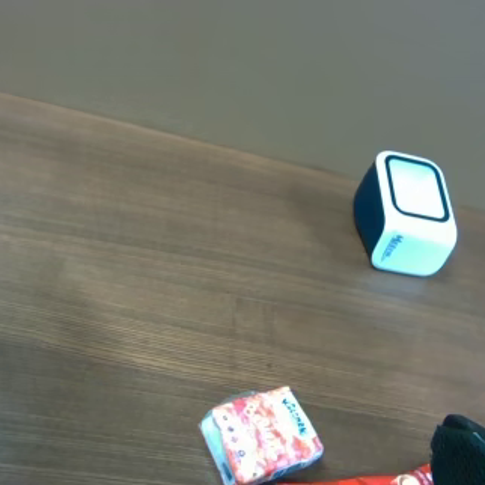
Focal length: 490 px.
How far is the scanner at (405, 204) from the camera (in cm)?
57.2
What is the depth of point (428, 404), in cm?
42.5
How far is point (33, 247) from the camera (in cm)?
44.7
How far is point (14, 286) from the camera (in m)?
0.411
